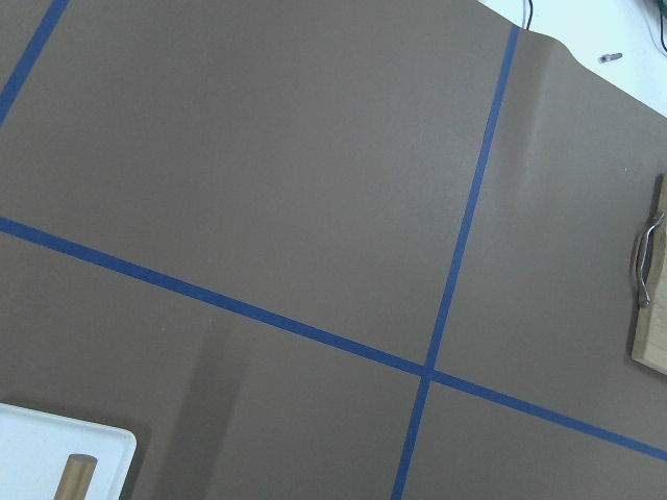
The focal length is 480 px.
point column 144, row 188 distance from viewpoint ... 15.0 inches
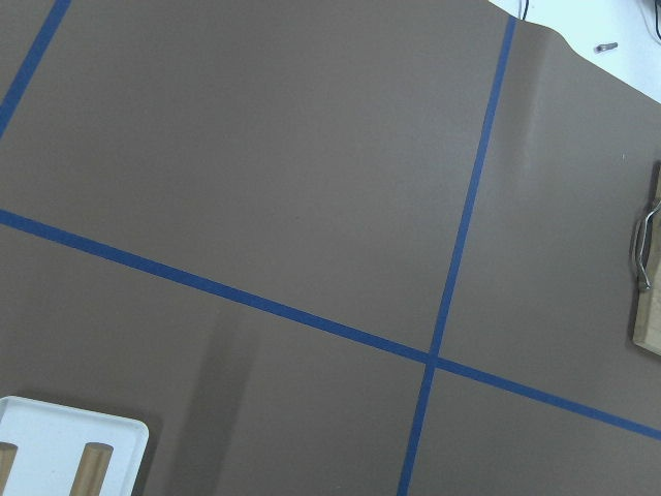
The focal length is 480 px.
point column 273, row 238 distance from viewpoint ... 16.2 inches
